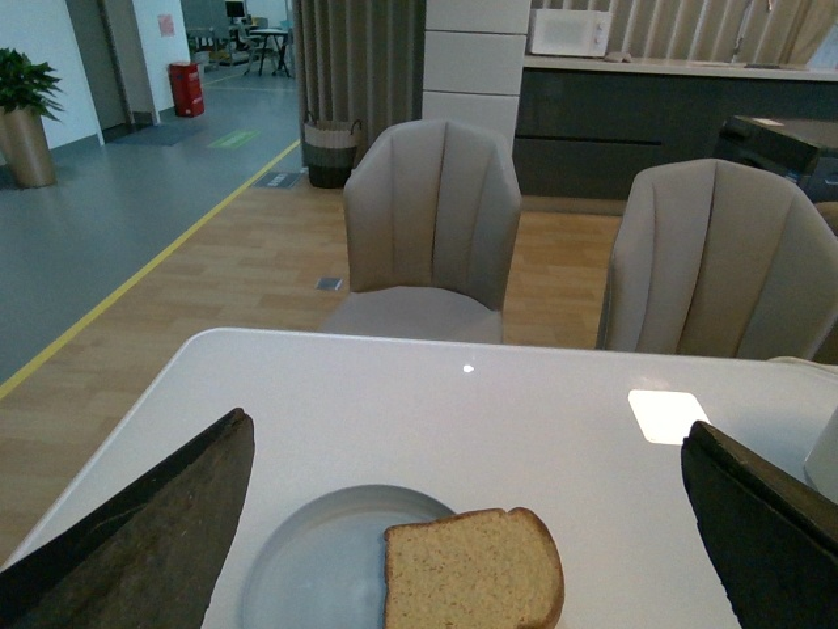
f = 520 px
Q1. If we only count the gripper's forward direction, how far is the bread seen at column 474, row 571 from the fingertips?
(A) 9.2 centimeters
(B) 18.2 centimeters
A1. B

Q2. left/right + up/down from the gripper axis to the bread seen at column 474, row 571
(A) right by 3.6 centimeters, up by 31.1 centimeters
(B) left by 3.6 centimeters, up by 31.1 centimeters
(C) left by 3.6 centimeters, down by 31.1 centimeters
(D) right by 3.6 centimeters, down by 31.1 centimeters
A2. D

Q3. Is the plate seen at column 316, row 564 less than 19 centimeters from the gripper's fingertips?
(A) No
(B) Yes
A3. A

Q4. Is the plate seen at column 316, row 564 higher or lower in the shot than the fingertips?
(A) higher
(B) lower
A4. B

